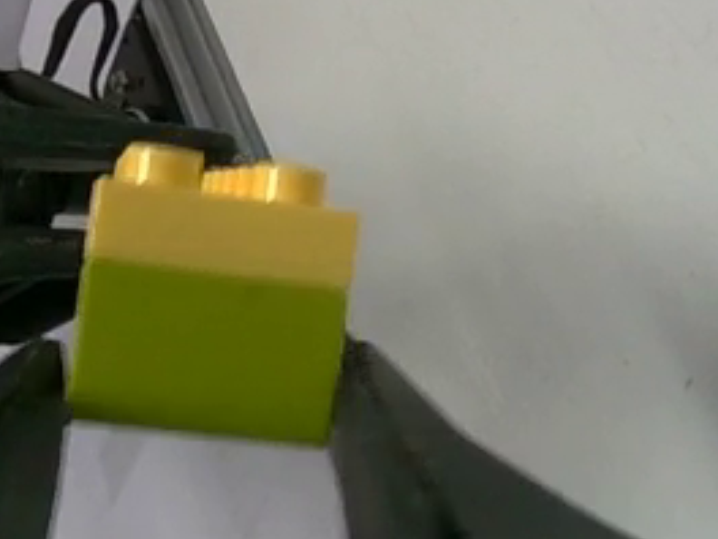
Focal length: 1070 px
How far away does the spot at (515, 485) sit from the point where this was shot?
[A] 9.6 cm
[B] 6.4 cm
[C] 4.3 cm
[D] 2.9 cm
A

Which is closest to the camera between the spot at (368, 61) and the spot at (4, 96)?
[A] the spot at (4, 96)
[B] the spot at (368, 61)
A

What's the distance between the spot at (368, 61) and the spot at (509, 434)?
[A] 67.7 cm
[B] 16.7 cm
[C] 136.1 cm
[D] 33.7 cm
B

what's the real distance the spot at (224, 374) to the spot at (515, 485)
[A] 7.6 cm
[B] 4.4 cm
B

distance camera the spot at (569, 145)
[A] 35.0 cm
[B] 24.5 cm
A

